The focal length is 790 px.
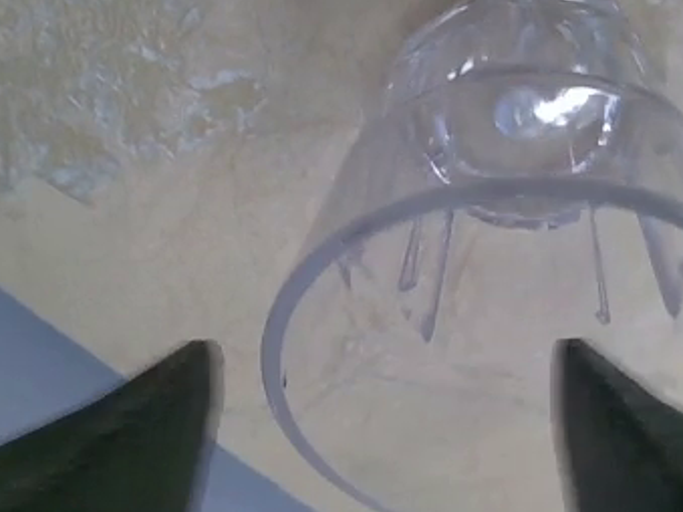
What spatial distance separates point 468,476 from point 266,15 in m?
0.18

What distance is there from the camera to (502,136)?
0.18 metres

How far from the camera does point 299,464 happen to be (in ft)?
0.98

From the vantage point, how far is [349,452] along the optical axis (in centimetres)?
28.8

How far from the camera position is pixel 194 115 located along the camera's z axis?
20.4 cm

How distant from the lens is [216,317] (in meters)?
0.25

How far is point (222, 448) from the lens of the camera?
1.065ft

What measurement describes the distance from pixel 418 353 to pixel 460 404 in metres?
0.03

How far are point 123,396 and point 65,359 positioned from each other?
0.610ft

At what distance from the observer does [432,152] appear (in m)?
0.19

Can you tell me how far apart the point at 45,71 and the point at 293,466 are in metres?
0.17

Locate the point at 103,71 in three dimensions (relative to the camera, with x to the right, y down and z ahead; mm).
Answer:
(-59, -46, 200)

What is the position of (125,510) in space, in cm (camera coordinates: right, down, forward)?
(-2.7, 3.2, 10.4)

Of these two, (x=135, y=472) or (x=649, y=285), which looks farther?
(x=649, y=285)

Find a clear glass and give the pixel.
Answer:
[551,240]

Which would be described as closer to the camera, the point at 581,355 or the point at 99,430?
the point at 99,430

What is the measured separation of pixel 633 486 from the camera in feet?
0.30

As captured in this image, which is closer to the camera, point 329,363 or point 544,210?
point 544,210
